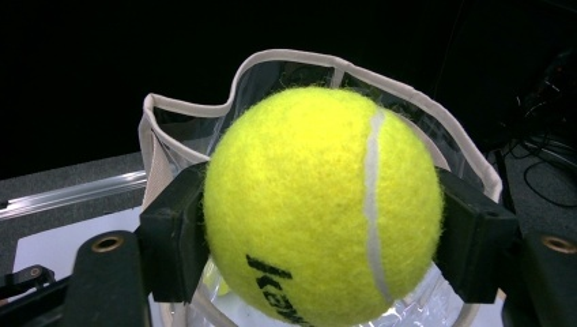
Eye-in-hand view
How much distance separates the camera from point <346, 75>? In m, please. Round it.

0.28 m

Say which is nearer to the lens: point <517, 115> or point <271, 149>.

point <271, 149>

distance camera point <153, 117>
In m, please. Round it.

0.21 m

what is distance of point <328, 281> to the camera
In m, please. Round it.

0.06 m

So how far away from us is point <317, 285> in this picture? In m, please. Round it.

0.06 m

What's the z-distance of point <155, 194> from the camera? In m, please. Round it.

0.23 m

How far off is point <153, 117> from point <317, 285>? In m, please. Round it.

0.19 m

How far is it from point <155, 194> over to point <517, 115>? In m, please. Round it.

1.72 m

